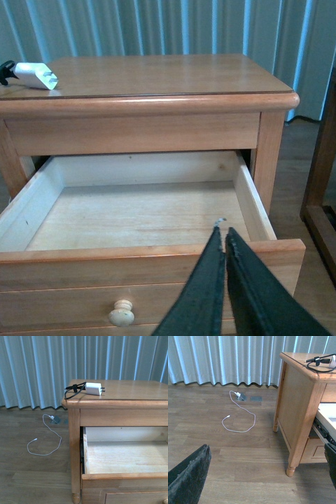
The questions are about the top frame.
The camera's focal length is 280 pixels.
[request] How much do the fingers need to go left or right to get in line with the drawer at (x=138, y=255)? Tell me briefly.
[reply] Should be 6.1 cm left.
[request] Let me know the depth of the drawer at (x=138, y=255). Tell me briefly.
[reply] 26.1 cm or so.
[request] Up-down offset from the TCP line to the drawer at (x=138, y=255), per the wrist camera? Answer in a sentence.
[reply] Moving 12.9 cm down aligns it.
